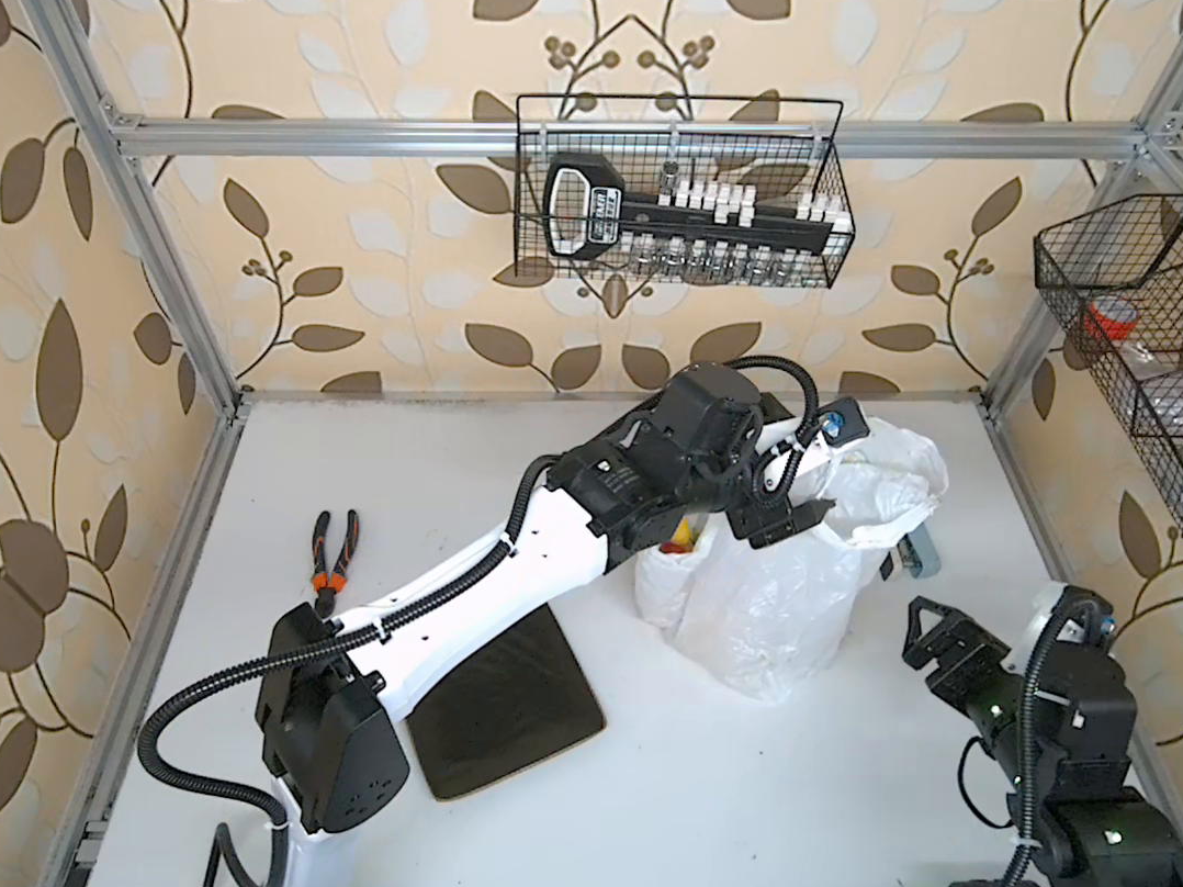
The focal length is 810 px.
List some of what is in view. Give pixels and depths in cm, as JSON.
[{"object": "red capped clear bottle", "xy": [1112, 316], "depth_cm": 89.4}, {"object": "rear black wire basket", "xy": [757, 210], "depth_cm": 83.0}, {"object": "black tool in basket", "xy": [588, 215], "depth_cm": 86.7}]
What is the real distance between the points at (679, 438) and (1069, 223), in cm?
58.3
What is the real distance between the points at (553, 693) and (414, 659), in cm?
46.5
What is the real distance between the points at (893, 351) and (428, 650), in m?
0.960
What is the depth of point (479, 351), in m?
1.207
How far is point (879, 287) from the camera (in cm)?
110.9
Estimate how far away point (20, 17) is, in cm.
82.2
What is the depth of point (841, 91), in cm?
91.0
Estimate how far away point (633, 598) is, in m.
0.915
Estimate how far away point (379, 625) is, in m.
0.475
